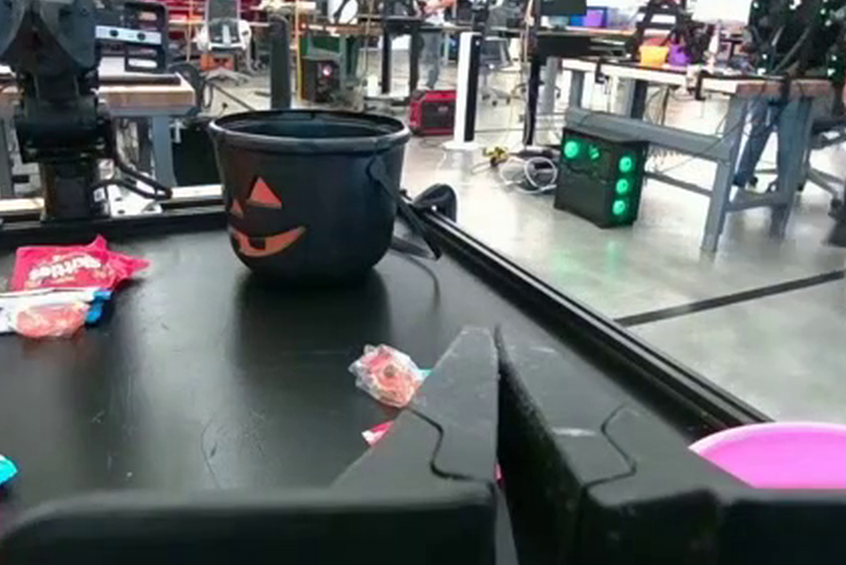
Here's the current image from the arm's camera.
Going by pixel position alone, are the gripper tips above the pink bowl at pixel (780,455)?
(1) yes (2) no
1
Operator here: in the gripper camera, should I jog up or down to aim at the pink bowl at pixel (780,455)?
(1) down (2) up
1
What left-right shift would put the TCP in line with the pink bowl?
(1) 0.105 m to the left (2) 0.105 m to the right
2
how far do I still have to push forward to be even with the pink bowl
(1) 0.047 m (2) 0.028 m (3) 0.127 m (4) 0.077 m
4
